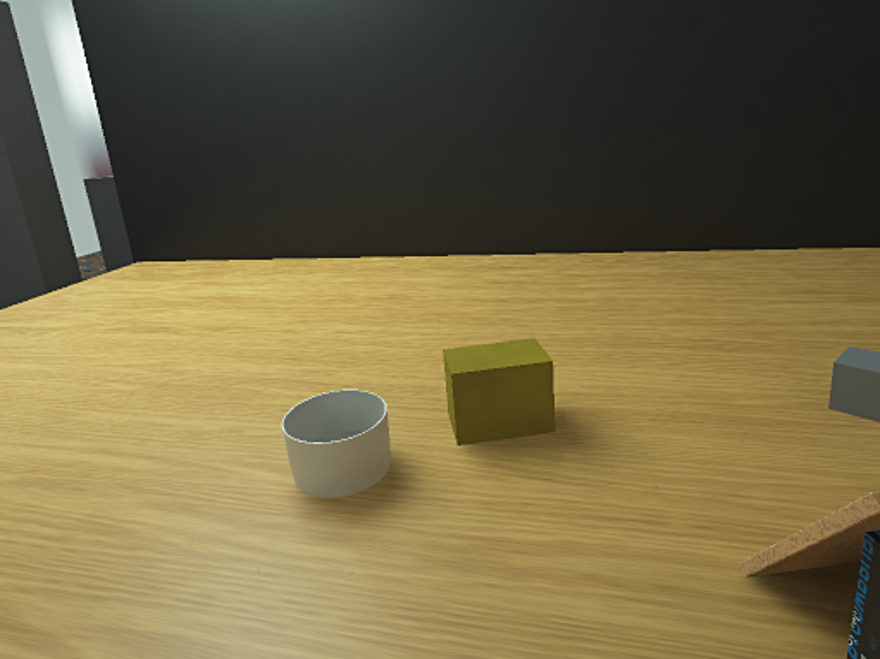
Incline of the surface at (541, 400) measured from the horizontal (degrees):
90 deg
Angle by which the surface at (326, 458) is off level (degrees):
89 deg
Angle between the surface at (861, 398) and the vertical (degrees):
0 deg
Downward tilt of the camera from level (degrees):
21 deg
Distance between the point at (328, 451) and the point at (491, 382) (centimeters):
12.2 centimetres
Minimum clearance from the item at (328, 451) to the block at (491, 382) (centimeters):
4.7 centimetres
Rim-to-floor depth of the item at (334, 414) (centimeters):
3.4 centimetres
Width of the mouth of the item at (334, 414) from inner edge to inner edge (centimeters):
6.9 centimetres
